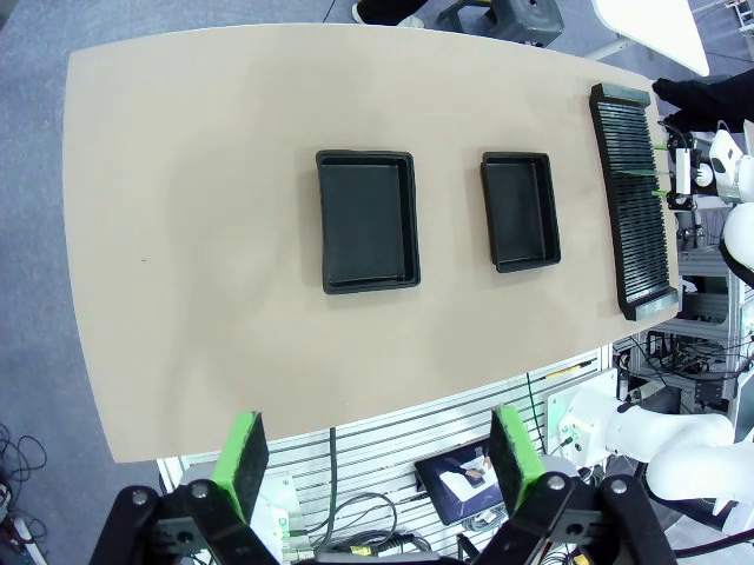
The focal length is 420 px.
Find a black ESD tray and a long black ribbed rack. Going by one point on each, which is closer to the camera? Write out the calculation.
Black ESD tray: pixel (368, 191), depth ≈ 58.7 cm
Long black ribbed rack: pixel (640, 246), depth ≈ 76.3 cm
Comparison: 58.7 < 76.3
Closer to the camera: black ESD tray
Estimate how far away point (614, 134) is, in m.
0.72
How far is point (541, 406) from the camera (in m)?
0.89
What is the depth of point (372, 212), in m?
0.59
